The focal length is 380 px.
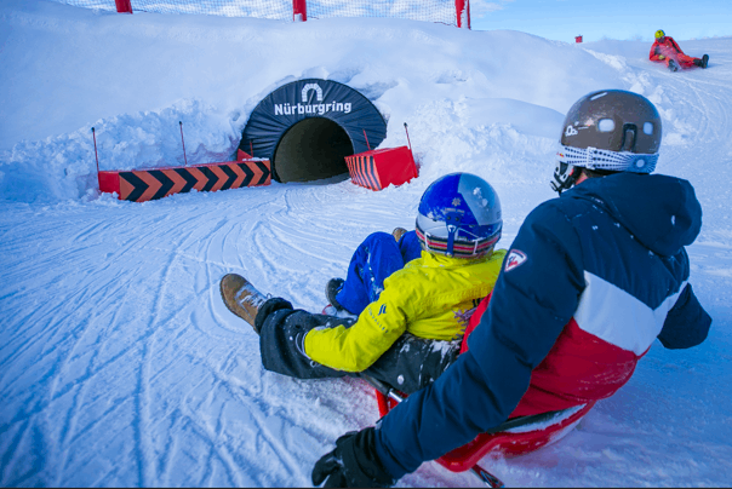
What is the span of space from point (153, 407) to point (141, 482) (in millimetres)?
472

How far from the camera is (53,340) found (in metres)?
2.48

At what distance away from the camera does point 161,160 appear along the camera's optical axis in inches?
330

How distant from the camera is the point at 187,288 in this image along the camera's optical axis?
328cm

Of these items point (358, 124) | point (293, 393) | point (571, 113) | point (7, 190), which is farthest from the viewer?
point (358, 124)

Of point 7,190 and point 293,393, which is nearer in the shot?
point 293,393

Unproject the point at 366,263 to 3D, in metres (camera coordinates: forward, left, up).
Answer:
(2.45, 0.00, -0.12)

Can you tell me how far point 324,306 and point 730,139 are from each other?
29.7 ft

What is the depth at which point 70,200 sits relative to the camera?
637 centimetres

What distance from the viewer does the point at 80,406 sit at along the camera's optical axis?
1882mm

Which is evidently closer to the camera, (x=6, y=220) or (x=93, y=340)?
(x=93, y=340)

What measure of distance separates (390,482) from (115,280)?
128 inches

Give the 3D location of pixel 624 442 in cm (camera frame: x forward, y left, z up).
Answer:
(153, -103, -79)

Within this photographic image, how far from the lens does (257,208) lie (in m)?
6.41

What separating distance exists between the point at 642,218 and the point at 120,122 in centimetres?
936

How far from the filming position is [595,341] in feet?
3.44

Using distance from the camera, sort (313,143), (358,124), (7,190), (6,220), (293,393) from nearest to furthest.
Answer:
(293,393) < (6,220) < (7,190) < (358,124) < (313,143)

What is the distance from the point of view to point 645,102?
119 centimetres

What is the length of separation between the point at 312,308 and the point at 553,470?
186 cm

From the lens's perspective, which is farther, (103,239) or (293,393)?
(103,239)

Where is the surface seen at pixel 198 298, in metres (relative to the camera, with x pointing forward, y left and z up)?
(3.10, 1.36, -0.44)

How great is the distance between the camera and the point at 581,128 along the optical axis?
1.24 m

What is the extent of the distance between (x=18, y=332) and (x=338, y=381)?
2259 mm
